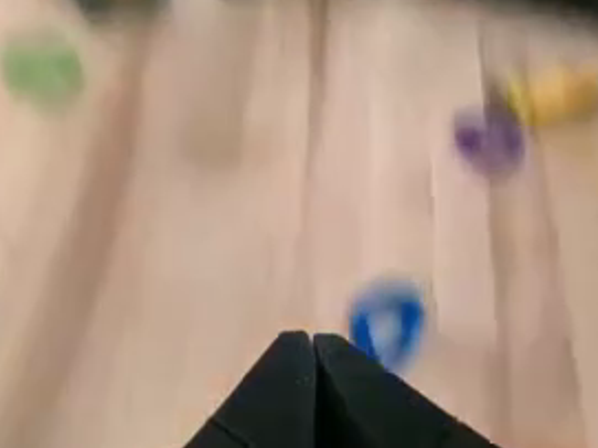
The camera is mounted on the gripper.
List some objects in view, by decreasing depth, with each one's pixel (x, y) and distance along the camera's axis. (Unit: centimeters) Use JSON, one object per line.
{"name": "purple round object", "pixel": [493, 142], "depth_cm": 54.0}
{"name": "green object", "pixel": [40, 69], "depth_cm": 49.6}
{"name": "blue ring", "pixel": [407, 303], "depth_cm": 44.6}

